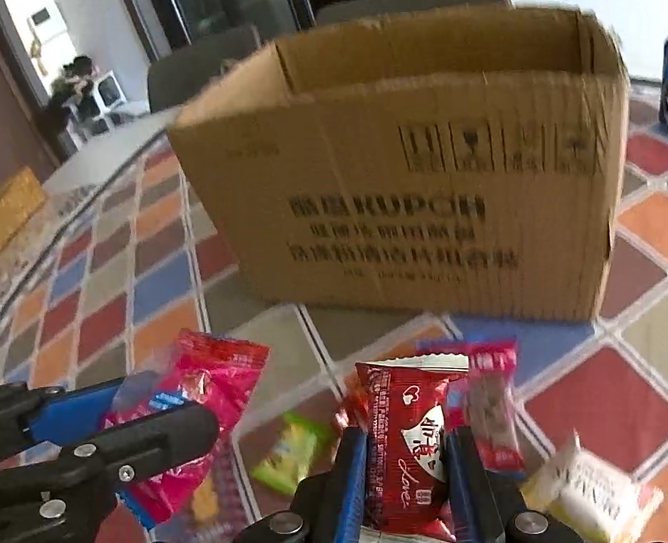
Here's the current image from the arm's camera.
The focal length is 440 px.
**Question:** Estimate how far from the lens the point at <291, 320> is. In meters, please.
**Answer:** Roughly 0.304 meters.

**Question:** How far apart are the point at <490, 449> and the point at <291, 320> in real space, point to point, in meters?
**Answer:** Roughly 0.166 meters.

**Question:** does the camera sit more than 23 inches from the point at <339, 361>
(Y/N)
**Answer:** N.

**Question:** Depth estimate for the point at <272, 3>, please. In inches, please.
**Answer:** Roughly 61.1 inches.

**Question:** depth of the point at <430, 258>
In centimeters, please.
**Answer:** Roughly 22.7 centimeters.

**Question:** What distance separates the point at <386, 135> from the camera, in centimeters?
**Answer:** Roughly 18.0 centimeters.

